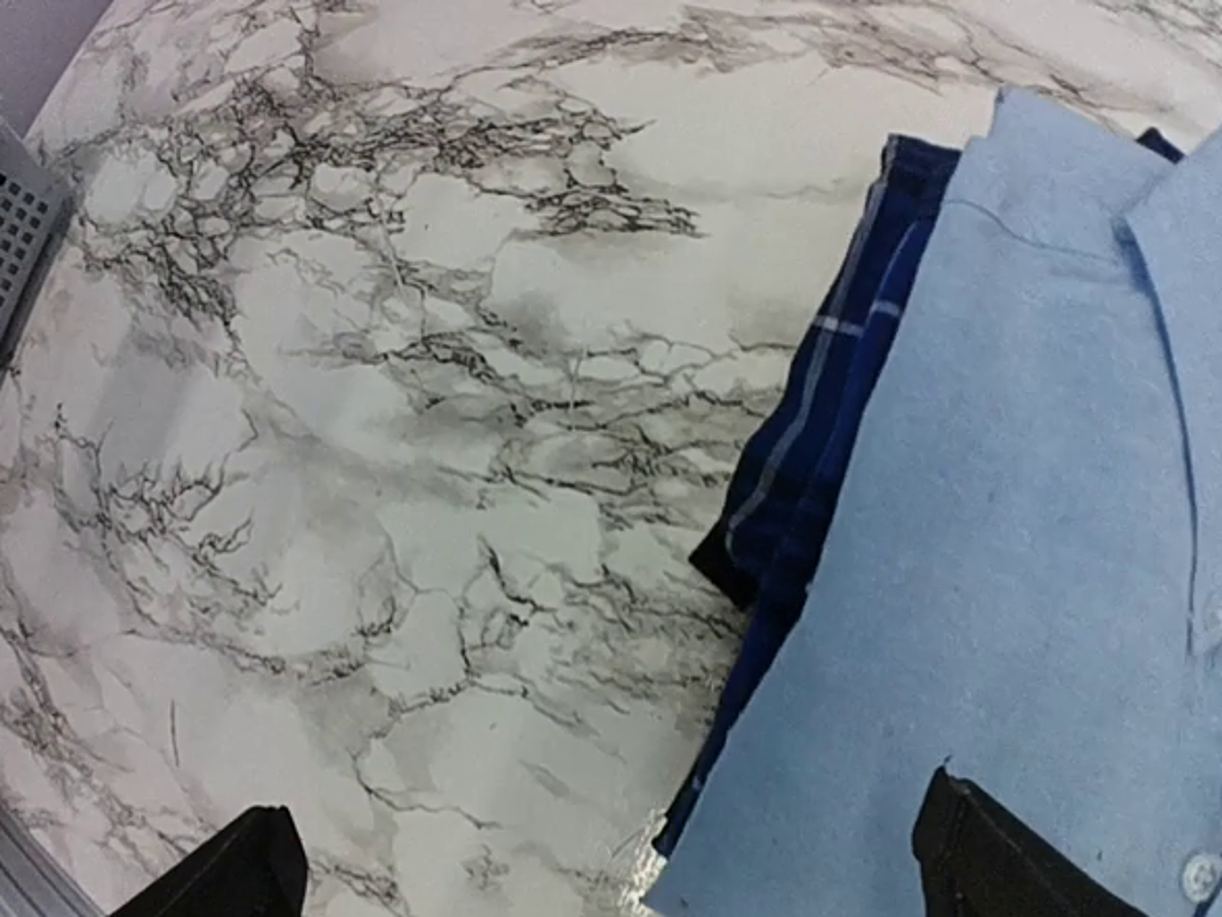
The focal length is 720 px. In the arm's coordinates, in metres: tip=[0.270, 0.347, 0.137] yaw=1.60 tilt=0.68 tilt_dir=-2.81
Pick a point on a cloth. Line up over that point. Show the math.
Cloth: pixel (1036, 610)
Spot straight below the gripper: (687, 733)
Offset right in the picture ≈ 0.080 m
Offset up in the picture ≈ 0.032 m
Picture right, in the arm's axes = (cos(yaw), sin(yaw)) = (cos(1.60), sin(1.60)) = (-0.029, 1.000)
Picture up, in the arm's axes = (-sin(yaw), cos(yaw)) = (-1.000, -0.029)
Move = offset right × picture right + offset up × picture up = 0.080 × (-0.029, 1.000) + 0.032 × (-1.000, -0.029) = (-0.034, 0.079) m
New position = tip + move = (0.270, 0.347) + (-0.034, 0.079) = (0.236, 0.426) m
Distance to move = √((-0.034)² + 0.079²) = 0.086 m
Already lined up (within 0.02 m)? 0.086 ≥ 0.02, so no
